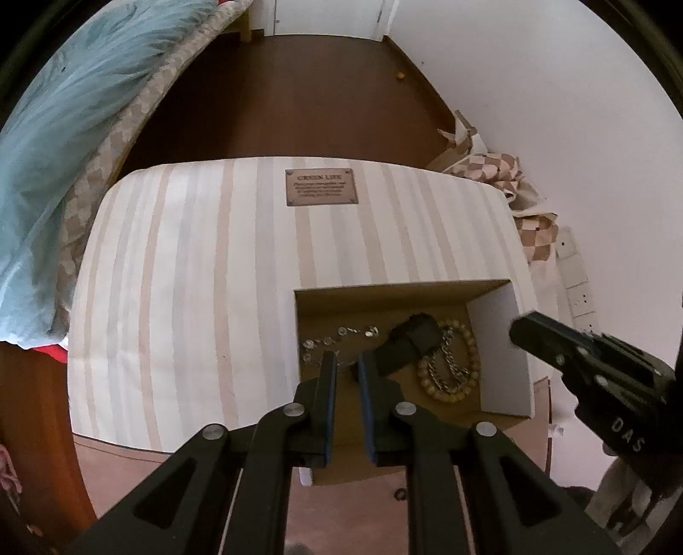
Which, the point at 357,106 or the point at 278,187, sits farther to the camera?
the point at 357,106

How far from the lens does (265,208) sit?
246mm

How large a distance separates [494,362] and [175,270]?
0.309 meters

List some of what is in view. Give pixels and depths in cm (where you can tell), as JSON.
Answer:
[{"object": "blue blanket", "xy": [64, 150]}, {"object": "brown plaque", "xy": [321, 188], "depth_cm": 26.2}, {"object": "striped tabletop", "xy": [192, 278], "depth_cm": 21.2}, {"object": "silver chain", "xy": [448, 372]}, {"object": "open cardboard box", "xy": [500, 342], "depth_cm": 19.8}, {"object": "yellow bead bracelet", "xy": [472, 367]}]

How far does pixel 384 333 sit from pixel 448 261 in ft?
0.352

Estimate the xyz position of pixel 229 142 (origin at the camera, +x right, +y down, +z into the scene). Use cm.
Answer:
(-43.4, -56.0, 81.6)

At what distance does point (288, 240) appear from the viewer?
23.9 cm

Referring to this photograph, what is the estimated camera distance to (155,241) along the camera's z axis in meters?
0.215

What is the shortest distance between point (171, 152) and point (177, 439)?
1.050m

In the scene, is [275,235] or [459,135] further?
[459,135]

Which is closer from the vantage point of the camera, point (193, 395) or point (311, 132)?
point (193, 395)

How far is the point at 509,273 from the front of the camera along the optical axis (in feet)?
0.902

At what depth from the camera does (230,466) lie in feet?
0.191

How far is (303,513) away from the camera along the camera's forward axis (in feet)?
0.542

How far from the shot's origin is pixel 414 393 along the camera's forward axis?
21.3 centimetres

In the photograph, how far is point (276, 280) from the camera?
22.6cm

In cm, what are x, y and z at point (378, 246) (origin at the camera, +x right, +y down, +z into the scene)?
(3.4, -4.2, 25.3)

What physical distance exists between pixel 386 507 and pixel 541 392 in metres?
0.225
